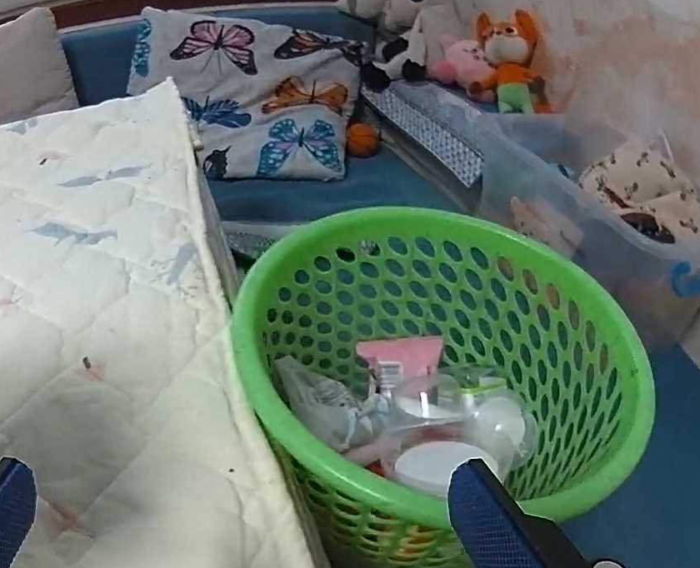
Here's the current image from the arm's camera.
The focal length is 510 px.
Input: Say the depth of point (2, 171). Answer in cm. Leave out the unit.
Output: 46.4
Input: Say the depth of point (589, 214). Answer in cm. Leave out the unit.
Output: 64.7
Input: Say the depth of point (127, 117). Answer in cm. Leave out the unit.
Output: 56.3
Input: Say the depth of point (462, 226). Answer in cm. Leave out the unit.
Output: 40.7
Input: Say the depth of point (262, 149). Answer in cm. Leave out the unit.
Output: 113.8
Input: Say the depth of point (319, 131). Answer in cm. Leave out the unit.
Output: 119.1
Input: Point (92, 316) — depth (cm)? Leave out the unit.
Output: 29.3
